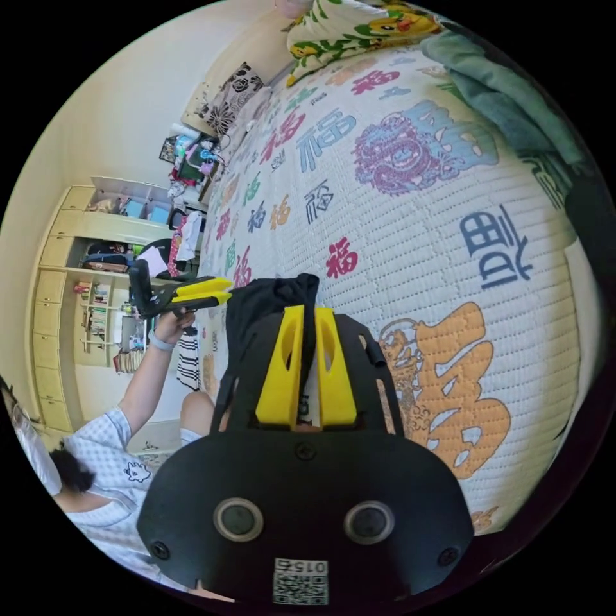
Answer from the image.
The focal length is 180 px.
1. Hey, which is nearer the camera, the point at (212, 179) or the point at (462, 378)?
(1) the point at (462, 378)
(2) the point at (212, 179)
1
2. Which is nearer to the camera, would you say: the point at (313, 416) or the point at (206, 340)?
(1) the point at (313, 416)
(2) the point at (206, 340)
1
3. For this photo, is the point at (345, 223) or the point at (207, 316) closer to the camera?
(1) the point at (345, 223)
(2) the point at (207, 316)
1
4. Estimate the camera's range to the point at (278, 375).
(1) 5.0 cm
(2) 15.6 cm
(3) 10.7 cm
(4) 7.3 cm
4
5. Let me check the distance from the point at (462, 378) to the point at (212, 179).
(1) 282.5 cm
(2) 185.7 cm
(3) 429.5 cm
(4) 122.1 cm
2
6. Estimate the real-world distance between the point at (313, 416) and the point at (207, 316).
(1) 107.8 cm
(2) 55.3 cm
2
